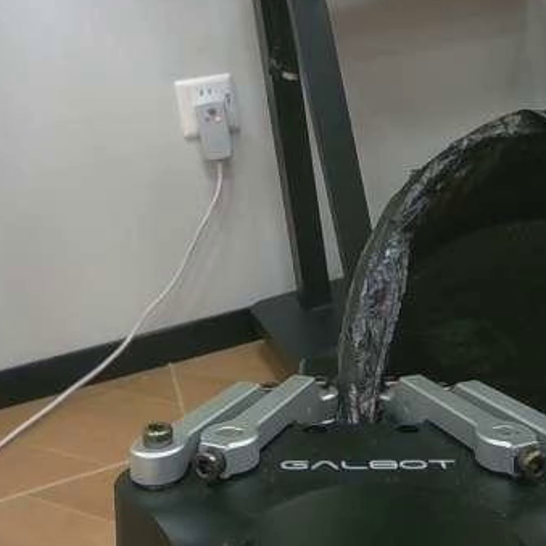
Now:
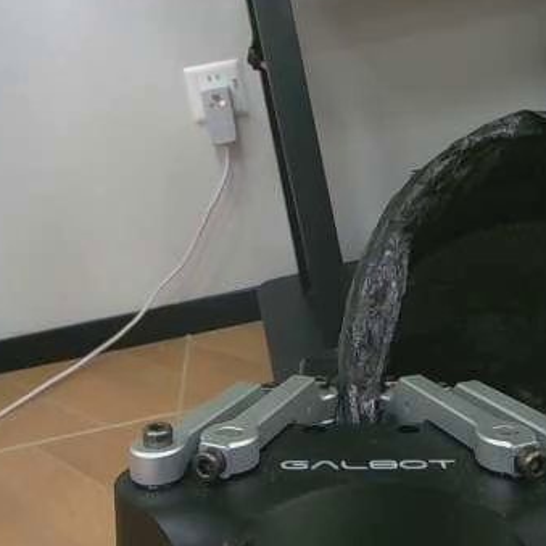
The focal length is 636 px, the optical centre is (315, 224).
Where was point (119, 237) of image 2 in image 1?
[100, 260]
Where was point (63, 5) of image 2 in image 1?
[49, 11]
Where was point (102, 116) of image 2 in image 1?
[86, 130]
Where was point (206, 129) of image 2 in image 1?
[197, 145]
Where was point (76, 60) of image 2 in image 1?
[61, 70]
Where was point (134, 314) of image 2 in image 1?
[118, 343]
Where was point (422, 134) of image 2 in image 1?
[405, 151]
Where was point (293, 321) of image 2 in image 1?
[310, 336]
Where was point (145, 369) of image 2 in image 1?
[136, 401]
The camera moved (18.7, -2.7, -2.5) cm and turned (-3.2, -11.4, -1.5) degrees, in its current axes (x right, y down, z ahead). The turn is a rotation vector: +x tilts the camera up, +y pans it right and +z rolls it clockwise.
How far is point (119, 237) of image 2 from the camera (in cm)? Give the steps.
Match in image 1: (100, 260)
Lens distortion: small
Corrected for the turn = (100, 260) rotated by (3.2, 11.4, 1.5) degrees = (234, 220)
Parallax in x = 234 - 119 = 115 px
Pixels from centre = 234 - 315 = -81 px
Depth = (focal length · move right - pixels from centre · move ahead) / parallax = (636 · 18.7 - (-81) · (-2.5)) / 115 = (11893.2 - 202.5) / 115 = 11690.7 / 115 = 101.7 cm
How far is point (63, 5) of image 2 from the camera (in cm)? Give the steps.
Match in image 1: (49, 11)
Lens distortion: small
Corrected for the turn = (49, 11) rotated by (3.2, 11.4, 1.5) degrees = (190, -20)
Parallax in x = 190 - 63 = 127 px
Pixels from centre = 190 - 315 = -125 px
Depth = (focal length · move right - pixels from centre · move ahead) / parallax = (636 · 18.7 - (-125) · (-2.5)) / 127 = (11893.2 - 312.5) / 127 = 11580.7 / 127 = 91.2 cm
